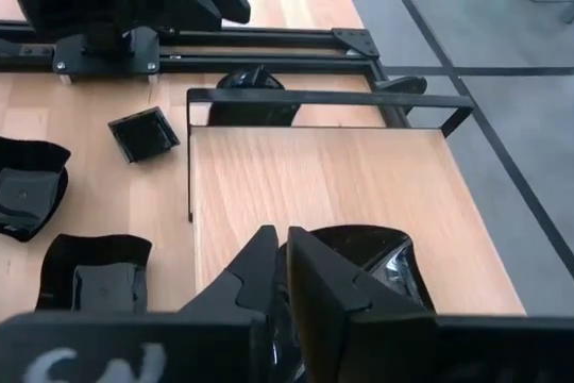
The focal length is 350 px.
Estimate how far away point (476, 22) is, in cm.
212.1
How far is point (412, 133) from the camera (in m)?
0.27
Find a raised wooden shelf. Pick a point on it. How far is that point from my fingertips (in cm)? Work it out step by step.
Where the fingertips would meet: at (282, 250), depth ≈ 10.9 cm
Raised wooden shelf: at (313, 181), depth ≈ 23.5 cm
Ahead = object depth − fingertip depth = 23.5 − 10.9 = 12.6 cm
Right of the fingertips ≈ 3.3 cm
Down from the fingertips ≈ -2.6 cm
Distance = √(ahead² + right² + down²) = √(12.6² + 3.3² + (-2.6)²) = 13.3 cm
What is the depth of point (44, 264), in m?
0.29
